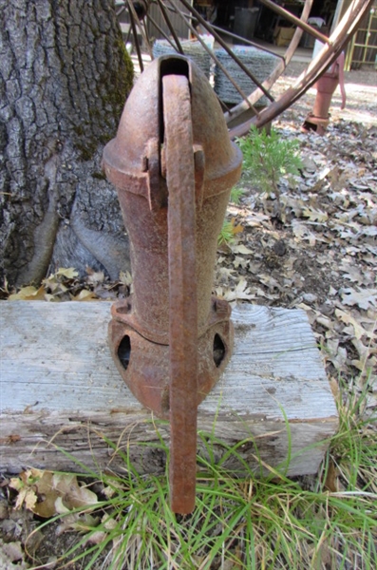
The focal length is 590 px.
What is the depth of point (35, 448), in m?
0.72
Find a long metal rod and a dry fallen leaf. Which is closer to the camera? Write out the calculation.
Long metal rod: pixel (181, 292), depth ≈ 47.5 cm
Dry fallen leaf: pixel (50, 492), depth ≈ 72.7 cm
Compare the depths: 47.5 < 72.7
Answer: long metal rod
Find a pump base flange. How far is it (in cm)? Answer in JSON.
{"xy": [156, 355], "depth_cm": 68.9}
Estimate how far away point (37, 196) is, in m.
0.94
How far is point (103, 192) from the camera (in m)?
0.95
